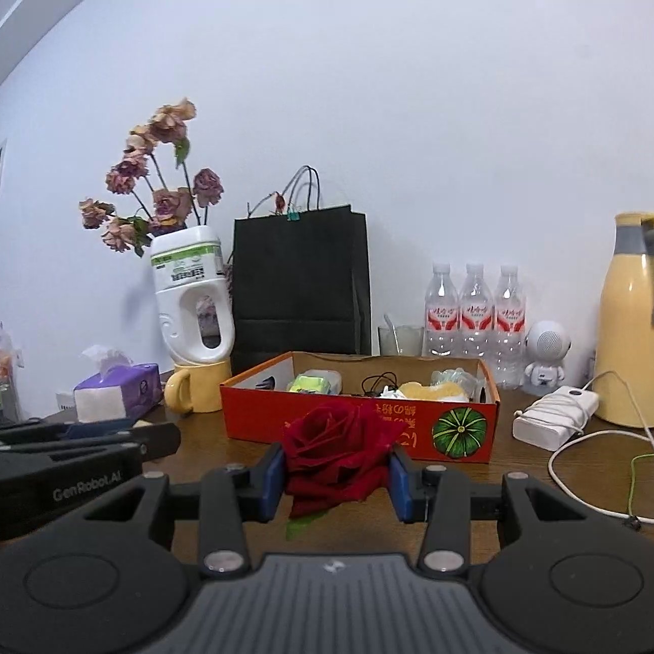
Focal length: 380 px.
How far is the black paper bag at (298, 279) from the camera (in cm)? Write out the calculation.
Real size ≈ 24.2 cm
Opposite edges: (294, 220), (303, 351)
Apparent size = √((303 − 294)² + (351 − 220)²) = 131 px
Distance = focal length × real size ÷ apparent size = 380 × 24.2 ÷ 131 = 70.2 cm
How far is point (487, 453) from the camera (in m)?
0.37
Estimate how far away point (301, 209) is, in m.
0.74
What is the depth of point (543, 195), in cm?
58.0
